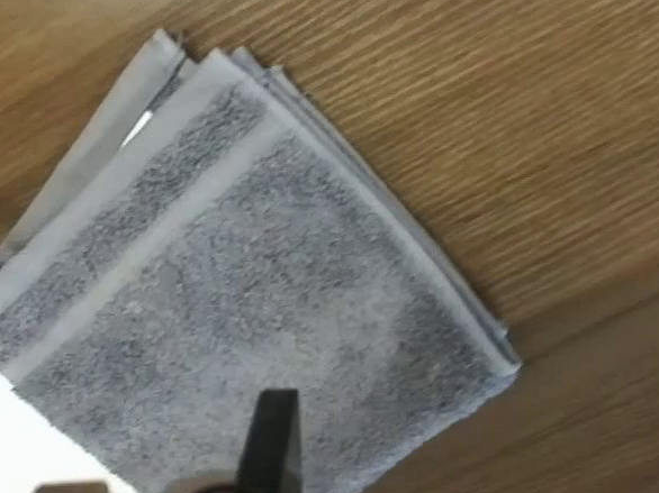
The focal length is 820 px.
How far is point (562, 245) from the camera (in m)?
0.314
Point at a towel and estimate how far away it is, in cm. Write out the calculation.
Location: (229, 273)
Edge pixels: (92, 176), (367, 485)
Span in the image = √((367 − 92)² + (485 − 176)²) = 414 px
True span ≈ 16.1 cm
Depth = focal length × true span ÷ span in the image = 820 × 16.1 ÷ 414 = 31.9 cm
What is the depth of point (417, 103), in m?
0.297
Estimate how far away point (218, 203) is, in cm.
30.1
